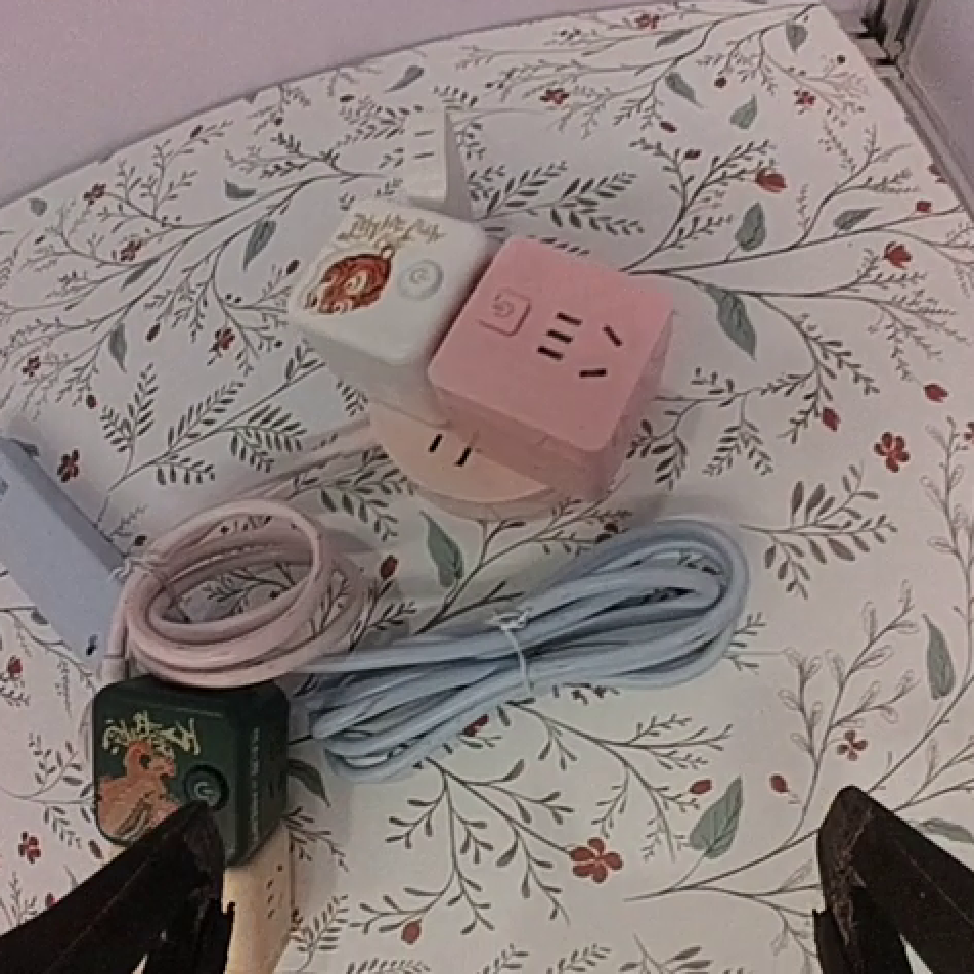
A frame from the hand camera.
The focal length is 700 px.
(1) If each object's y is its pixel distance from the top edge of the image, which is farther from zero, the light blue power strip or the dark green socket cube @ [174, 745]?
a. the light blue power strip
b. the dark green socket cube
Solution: b. the dark green socket cube
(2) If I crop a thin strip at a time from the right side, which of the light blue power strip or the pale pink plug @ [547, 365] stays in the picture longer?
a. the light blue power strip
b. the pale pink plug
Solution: a. the light blue power strip
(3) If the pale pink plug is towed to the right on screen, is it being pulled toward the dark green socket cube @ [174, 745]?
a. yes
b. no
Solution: b. no
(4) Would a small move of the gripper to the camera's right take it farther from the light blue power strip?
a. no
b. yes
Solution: b. yes
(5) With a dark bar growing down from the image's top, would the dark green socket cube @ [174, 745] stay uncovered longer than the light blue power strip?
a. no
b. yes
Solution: b. yes
